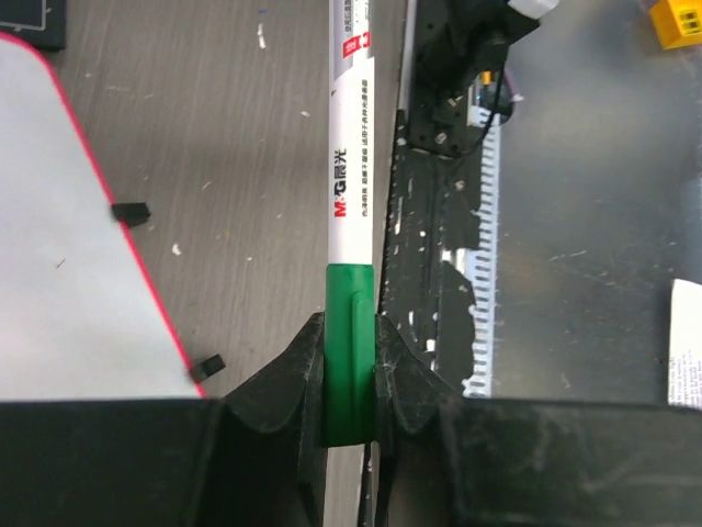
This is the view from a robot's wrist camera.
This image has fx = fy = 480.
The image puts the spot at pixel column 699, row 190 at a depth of 65.1 cm.
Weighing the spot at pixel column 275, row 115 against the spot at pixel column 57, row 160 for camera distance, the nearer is the spot at pixel column 57, row 160.
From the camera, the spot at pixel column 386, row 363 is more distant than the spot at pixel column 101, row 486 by 6.9 cm.
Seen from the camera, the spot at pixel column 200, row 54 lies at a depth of 45.1 cm.
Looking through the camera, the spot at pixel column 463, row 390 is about 47.2 cm away.
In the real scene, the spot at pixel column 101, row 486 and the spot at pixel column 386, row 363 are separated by 7.4 cm, point to point.
